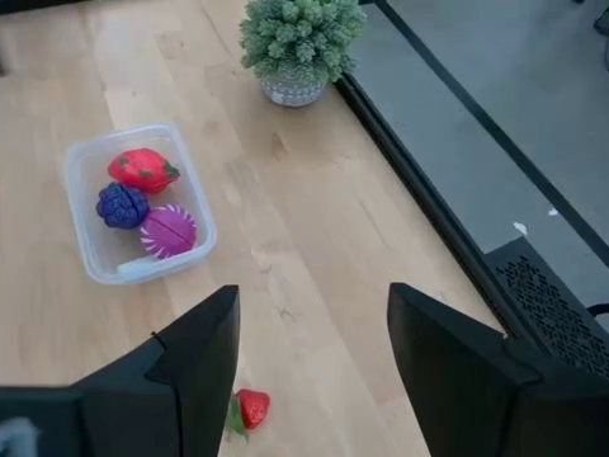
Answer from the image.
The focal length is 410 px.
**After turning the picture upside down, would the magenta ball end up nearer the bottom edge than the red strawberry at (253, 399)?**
Yes

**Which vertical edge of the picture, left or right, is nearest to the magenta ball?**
Left

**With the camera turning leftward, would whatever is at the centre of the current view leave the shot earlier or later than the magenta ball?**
Earlier

